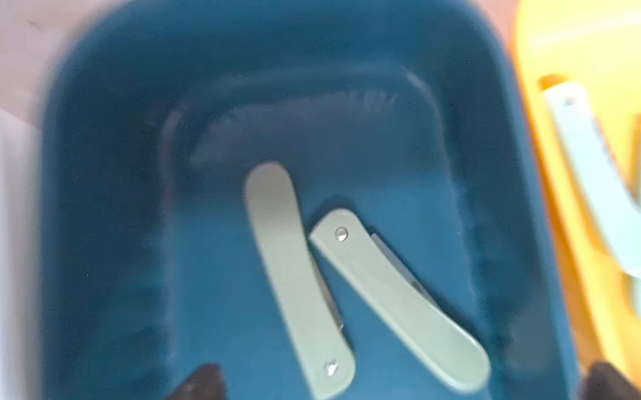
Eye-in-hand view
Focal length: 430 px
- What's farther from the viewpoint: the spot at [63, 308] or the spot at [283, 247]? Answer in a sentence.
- As for the spot at [63, 308] and the spot at [283, 247], the farther away is the spot at [283, 247].
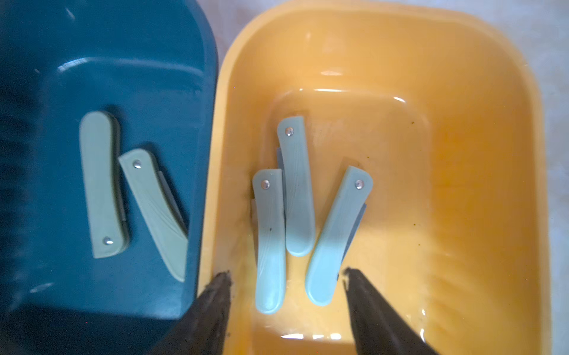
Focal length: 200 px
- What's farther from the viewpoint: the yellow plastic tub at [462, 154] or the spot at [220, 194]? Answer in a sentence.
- As for the yellow plastic tub at [462, 154] and the spot at [220, 194], the farther away is the yellow plastic tub at [462, 154].
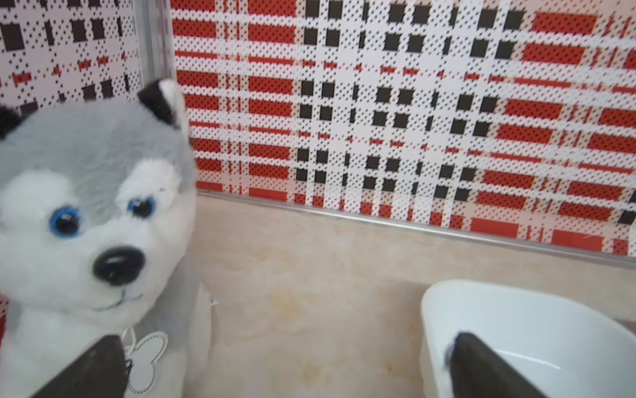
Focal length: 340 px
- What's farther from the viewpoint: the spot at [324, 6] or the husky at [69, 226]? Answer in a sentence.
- As for the spot at [324, 6] and the husky at [69, 226], the farther away is the spot at [324, 6].
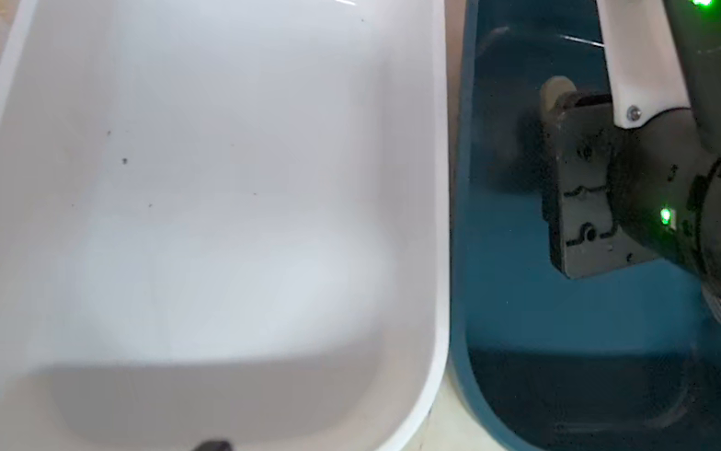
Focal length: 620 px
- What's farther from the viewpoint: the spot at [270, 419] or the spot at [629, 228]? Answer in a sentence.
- As for the spot at [270, 419] and the spot at [629, 228], the farther away is the spot at [270, 419].
